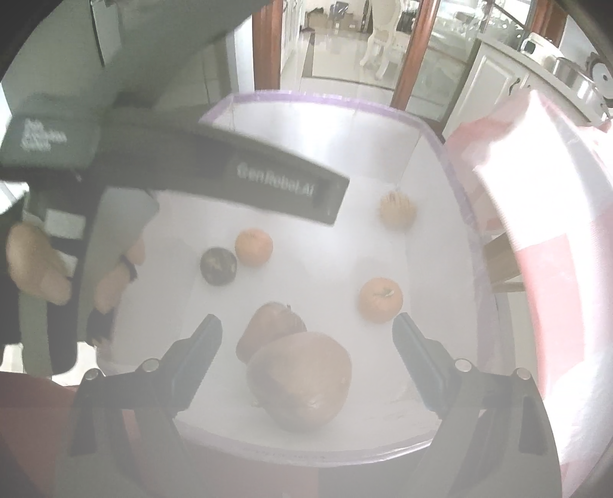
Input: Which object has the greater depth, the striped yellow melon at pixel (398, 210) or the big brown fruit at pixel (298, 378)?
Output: striped yellow melon
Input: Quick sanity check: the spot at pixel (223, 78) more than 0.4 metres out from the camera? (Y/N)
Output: Y
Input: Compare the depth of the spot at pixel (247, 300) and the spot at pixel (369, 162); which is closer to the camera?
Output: spot at pixel (247, 300)
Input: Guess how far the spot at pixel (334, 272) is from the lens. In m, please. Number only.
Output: 0.254
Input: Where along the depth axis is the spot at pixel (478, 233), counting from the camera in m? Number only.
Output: 0.150
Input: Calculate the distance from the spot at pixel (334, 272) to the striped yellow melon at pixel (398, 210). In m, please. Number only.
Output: 0.105
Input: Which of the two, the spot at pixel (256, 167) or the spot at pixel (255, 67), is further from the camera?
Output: spot at pixel (255, 67)
